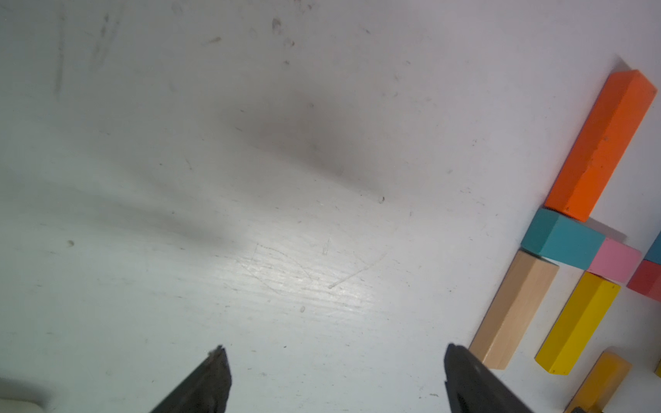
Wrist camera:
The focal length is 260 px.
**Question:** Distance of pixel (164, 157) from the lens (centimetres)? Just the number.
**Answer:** 11.7

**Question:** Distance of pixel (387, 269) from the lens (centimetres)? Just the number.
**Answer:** 15.8

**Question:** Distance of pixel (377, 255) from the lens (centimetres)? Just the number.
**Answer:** 15.4

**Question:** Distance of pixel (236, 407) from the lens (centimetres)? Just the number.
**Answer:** 16.1

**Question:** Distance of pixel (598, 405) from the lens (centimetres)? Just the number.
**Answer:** 25.4

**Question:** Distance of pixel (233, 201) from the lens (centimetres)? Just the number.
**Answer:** 12.8

